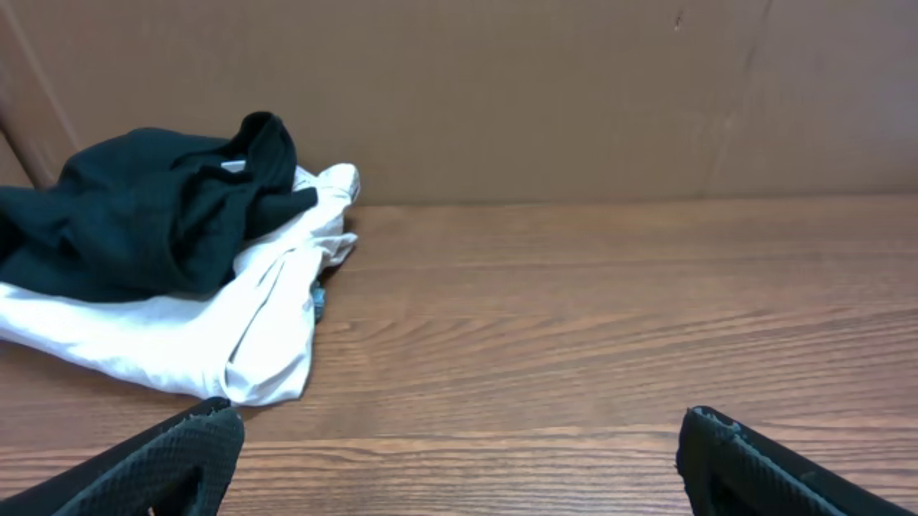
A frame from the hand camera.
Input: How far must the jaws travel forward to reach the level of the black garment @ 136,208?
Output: Roughly 21.7 cm
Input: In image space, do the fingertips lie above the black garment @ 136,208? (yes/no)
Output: No
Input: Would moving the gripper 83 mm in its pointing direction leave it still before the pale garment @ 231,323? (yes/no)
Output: Yes
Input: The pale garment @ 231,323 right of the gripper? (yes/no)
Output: No
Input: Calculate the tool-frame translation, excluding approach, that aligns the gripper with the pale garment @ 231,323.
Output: Left 16.3 cm, down 11.4 cm
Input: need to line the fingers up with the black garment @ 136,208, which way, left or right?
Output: Left
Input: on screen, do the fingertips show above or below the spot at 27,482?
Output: Above
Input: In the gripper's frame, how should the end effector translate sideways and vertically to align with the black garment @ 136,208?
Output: Left 21.3 cm, down 3.2 cm
